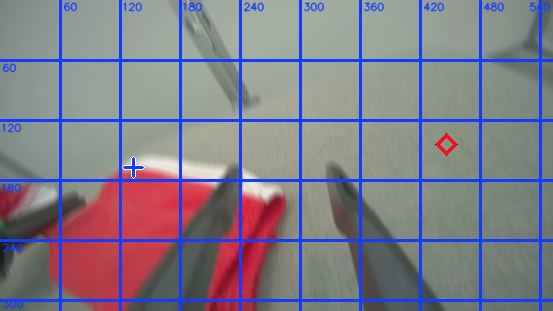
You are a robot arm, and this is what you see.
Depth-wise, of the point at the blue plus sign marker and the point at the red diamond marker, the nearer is the point at the red diamond marker.
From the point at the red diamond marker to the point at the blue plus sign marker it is 0.37 metres.
